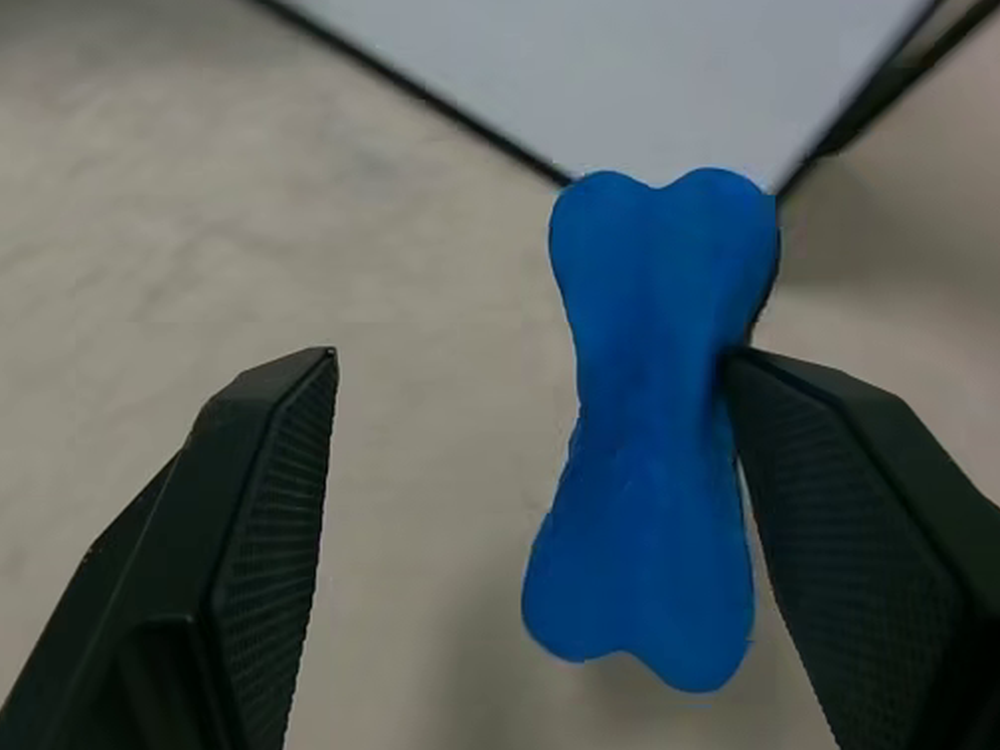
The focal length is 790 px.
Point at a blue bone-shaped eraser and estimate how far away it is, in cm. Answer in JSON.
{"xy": [653, 428], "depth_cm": 10.5}
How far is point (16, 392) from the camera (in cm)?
17.4
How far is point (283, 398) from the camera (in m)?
0.080
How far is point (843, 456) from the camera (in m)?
0.073
